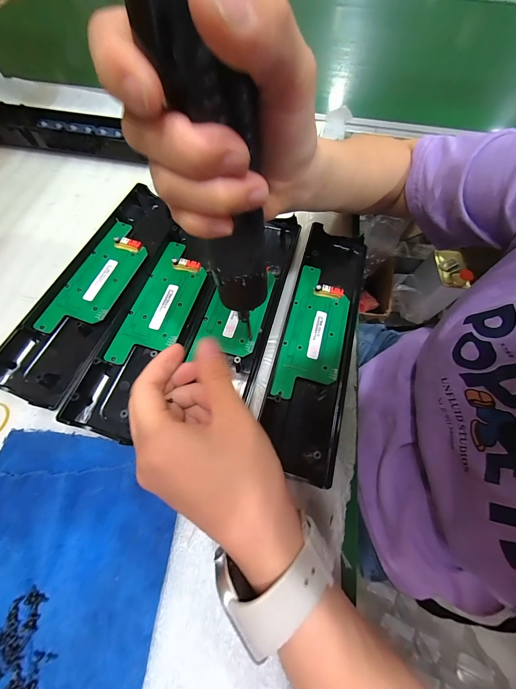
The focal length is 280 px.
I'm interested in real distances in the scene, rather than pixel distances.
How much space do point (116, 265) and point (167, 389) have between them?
162mm

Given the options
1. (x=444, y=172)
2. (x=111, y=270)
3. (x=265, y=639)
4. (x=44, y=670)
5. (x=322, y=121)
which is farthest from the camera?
(x=322, y=121)

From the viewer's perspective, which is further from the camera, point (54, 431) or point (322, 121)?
point (322, 121)

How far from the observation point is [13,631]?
0.207 meters

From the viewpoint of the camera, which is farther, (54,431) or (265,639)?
(54,431)

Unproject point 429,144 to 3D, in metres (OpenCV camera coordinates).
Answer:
(0.167, -0.198, 0.244)

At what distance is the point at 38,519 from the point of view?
22.4cm

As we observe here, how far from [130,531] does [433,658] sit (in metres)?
0.799

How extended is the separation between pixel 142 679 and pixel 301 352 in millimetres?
231

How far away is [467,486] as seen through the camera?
237mm

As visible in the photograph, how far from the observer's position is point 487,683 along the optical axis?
0.643 meters

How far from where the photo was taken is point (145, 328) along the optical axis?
268 mm

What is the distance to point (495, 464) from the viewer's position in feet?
0.723

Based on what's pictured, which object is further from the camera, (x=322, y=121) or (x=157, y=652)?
(x=322, y=121)

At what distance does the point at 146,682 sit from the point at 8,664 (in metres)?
0.083

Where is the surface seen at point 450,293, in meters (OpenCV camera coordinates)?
(0.653, -0.190, 0.923)

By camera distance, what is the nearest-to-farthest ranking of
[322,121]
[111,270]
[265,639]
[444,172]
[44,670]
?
[265,639] < [44,670] < [444,172] < [111,270] < [322,121]

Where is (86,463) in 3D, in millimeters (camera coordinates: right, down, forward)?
(-129, 84, 234)

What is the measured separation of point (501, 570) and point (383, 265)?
90.4cm

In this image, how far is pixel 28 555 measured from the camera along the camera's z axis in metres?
0.219

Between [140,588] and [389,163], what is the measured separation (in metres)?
0.383

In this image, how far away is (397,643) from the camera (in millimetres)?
672

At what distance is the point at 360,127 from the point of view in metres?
0.396
